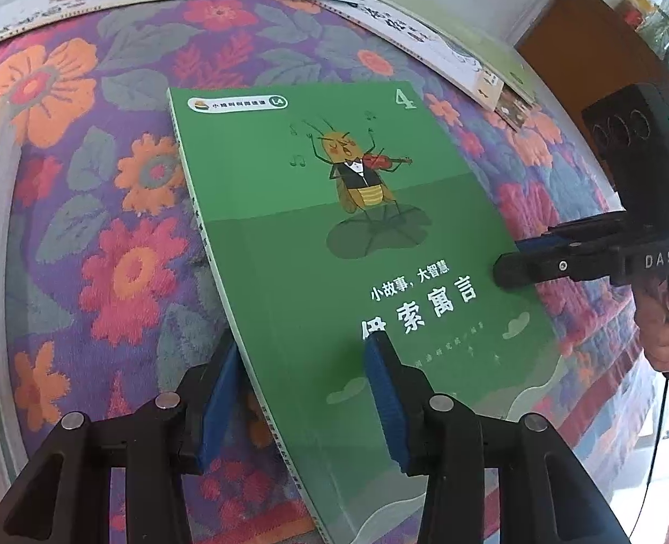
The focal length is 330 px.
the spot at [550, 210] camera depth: 9.3 in
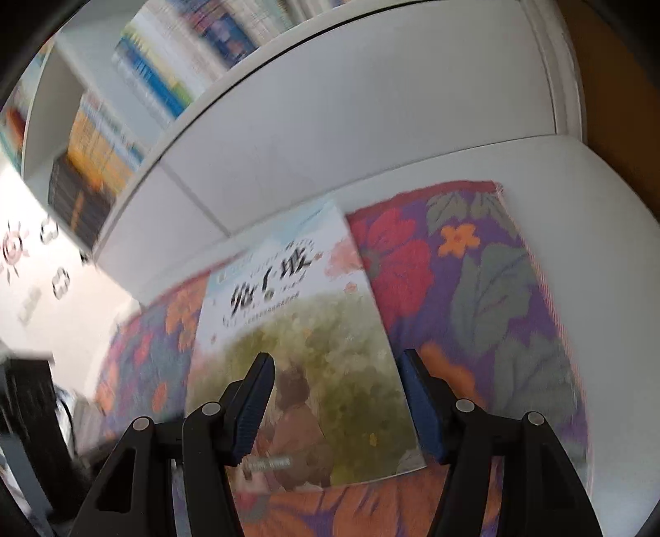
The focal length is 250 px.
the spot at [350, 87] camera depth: 7.6 in
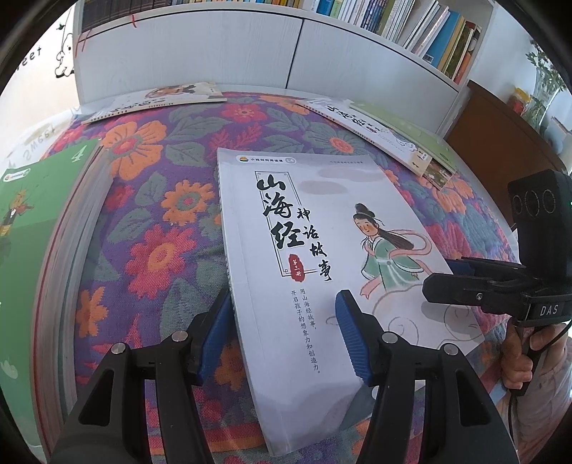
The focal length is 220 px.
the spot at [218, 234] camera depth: 5.5 in
